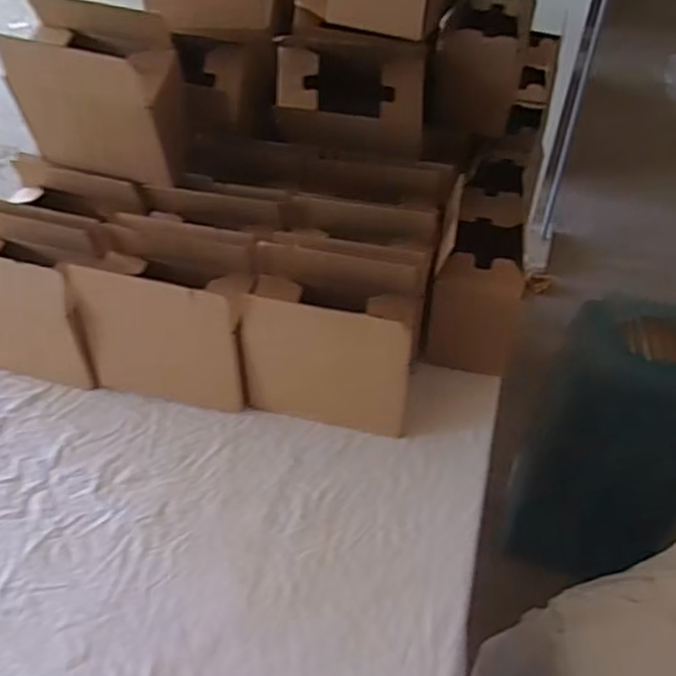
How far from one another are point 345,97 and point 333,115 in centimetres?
3.7

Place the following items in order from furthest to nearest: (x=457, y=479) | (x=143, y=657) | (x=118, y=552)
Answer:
1. (x=457, y=479)
2. (x=118, y=552)
3. (x=143, y=657)

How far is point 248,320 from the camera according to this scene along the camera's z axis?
0.886m

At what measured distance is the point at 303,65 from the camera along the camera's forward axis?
1.083 m

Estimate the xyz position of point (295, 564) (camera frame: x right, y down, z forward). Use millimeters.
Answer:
(-52, 276, 817)

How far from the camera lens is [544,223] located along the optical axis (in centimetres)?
253.4

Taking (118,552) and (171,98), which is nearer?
(118,552)

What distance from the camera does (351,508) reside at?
2.905 feet

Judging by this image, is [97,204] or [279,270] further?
[97,204]

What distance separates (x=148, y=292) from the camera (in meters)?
0.884

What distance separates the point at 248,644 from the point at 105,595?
0.180m

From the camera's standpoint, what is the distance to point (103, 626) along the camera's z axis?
75.6 cm

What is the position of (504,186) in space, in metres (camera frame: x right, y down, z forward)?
(0.301, -0.273, 1.208)

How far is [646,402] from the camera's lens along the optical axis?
53.08 inches

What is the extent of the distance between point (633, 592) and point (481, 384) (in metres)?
0.397

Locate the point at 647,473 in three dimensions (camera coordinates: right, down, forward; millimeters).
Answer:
(626, 275, 1356)

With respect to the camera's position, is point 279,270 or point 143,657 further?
point 279,270

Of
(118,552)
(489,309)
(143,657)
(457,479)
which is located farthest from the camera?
(489,309)

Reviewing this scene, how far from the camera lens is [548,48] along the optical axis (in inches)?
65.79

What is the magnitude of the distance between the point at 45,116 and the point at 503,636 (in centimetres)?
126.4

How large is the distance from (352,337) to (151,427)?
340mm

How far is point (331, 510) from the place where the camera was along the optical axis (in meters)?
0.882

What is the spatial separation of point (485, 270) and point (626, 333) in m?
0.531
